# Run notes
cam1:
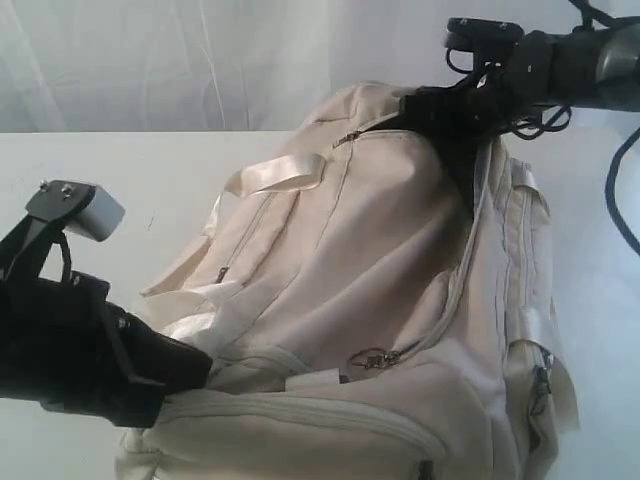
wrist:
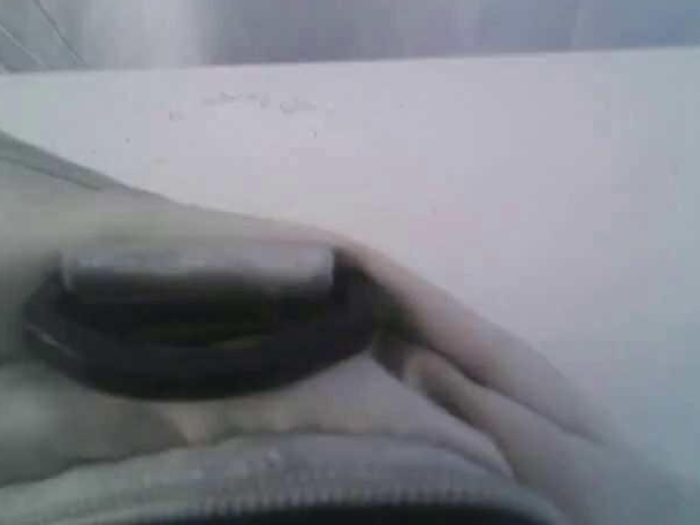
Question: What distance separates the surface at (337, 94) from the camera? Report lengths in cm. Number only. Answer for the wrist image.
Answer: 33.3

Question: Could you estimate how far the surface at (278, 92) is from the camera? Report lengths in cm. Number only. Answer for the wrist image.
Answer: 34.0

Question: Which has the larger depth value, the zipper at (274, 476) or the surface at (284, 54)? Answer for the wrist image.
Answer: surface at (284, 54)

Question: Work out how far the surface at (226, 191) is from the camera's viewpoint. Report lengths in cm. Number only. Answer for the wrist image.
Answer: 31.1

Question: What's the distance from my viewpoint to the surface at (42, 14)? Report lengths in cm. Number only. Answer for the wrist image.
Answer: 38.7

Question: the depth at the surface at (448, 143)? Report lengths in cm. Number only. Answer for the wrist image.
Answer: 30.6

